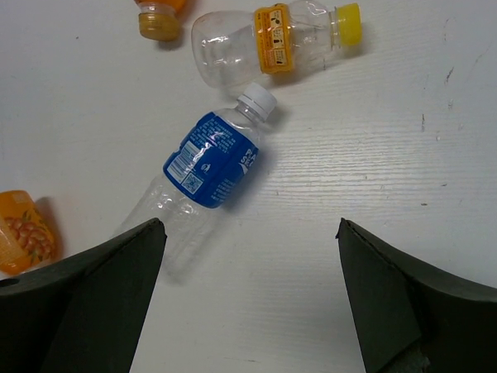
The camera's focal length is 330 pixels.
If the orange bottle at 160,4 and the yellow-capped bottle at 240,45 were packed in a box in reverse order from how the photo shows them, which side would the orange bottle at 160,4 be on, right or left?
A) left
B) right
B
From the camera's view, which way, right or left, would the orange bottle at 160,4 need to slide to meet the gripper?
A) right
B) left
A
